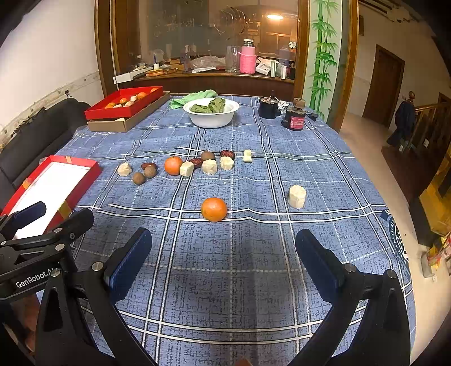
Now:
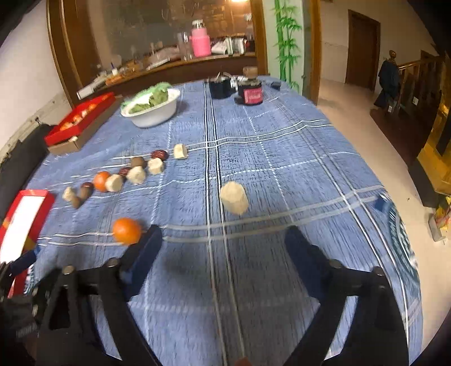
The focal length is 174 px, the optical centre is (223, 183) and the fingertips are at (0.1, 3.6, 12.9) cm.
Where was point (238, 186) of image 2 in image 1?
[301, 188]
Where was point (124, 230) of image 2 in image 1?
[217, 207]
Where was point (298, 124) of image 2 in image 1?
[332, 153]
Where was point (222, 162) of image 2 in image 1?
[281, 170]
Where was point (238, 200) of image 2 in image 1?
[302, 197]
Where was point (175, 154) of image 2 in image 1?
[244, 157]
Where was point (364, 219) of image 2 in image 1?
[374, 223]
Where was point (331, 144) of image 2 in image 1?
[355, 172]
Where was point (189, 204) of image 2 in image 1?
[260, 196]
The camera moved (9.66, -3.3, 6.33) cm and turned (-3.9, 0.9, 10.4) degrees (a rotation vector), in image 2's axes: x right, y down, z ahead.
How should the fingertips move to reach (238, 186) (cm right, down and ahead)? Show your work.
Same point in image 1: (301, 188)
Lens distortion: too large to triangulate
Estimated depth: about 17.8 cm
Right of the camera = (x - centre x) * depth / focal length = (238 - 223) * 17.8 / 174 = 1.5 cm
Down from the camera = (y - centre y) * depth / focal length = (186 - 183) * 17.8 / 174 = 0.3 cm
From the fingertips = (right, down, depth) - fingertips = (1.5, 0.3, 17.8) - (0.1, 3.6, 12.9) = (1.4, -3.3, 4.9) cm
Is that point where the fingertips would close? no
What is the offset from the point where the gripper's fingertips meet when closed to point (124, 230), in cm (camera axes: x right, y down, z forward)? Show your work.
Same point in image 1: (217, 207)
Lens distortion: too large to triangulate
Estimated depth: about 15.5 cm
Right of the camera: about -10.3 cm
Down from the camera: about 4.9 cm
From the fingertips = (right, down, depth) - fingertips = (-10.3, 4.9, 15.5) - (0.1, 3.6, 12.9) = (-10.4, 1.3, 2.6) cm
Is that point where the fingertips would close? no
